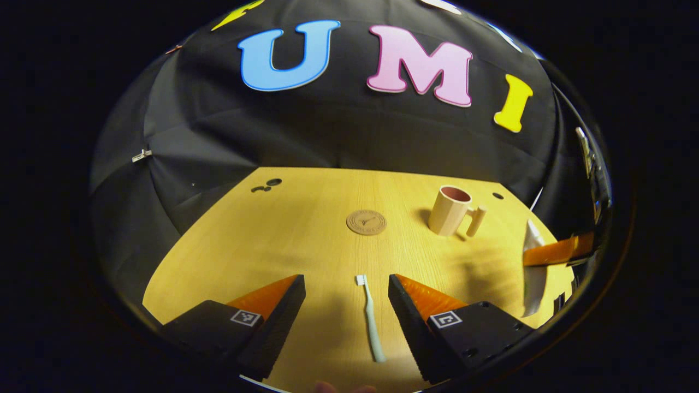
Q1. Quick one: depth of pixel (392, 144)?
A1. 52.6cm.

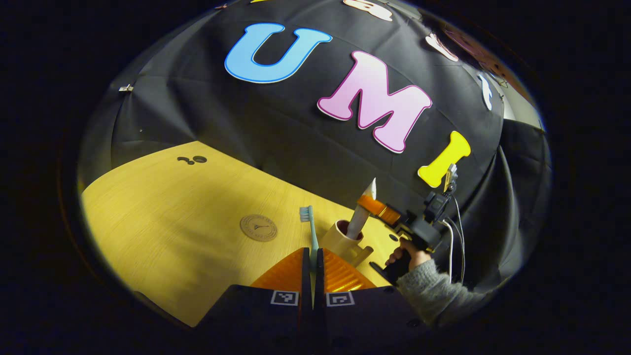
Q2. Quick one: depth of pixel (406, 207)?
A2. 63.8cm.

